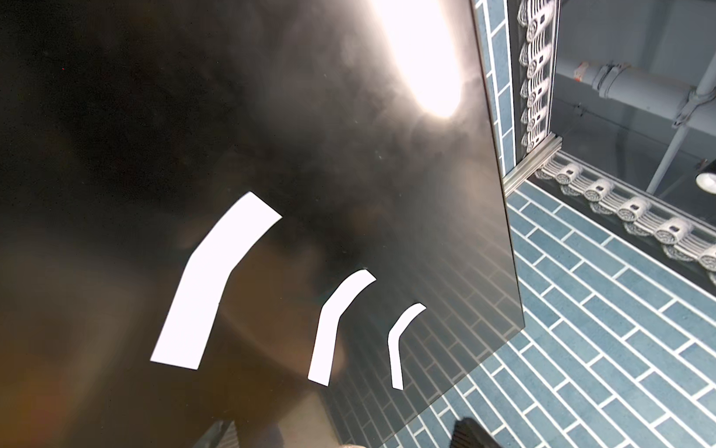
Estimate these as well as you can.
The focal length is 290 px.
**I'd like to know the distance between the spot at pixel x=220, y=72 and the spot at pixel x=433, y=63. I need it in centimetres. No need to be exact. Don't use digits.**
eight centimetres

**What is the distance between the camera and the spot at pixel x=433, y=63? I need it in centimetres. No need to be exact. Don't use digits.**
thirteen centimetres

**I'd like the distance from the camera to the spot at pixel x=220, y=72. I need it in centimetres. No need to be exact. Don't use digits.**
nine centimetres

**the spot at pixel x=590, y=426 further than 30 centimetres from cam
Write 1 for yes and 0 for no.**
1

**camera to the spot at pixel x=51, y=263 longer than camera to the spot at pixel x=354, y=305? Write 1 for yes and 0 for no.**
0

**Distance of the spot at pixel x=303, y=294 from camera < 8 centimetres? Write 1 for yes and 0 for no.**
0

